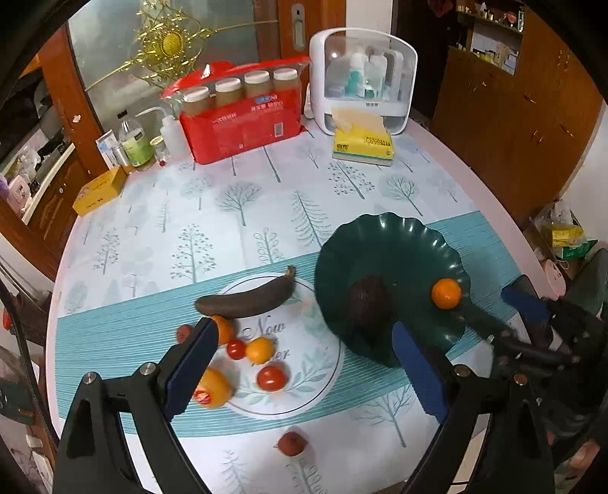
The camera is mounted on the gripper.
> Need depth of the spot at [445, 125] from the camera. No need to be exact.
159 centimeters
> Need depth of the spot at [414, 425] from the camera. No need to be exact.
22 centimeters
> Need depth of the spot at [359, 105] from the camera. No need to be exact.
45 centimeters
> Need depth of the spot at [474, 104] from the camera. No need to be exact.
117 centimeters
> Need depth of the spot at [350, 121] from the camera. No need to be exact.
44 centimeters
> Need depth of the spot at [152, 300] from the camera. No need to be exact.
32 centimeters
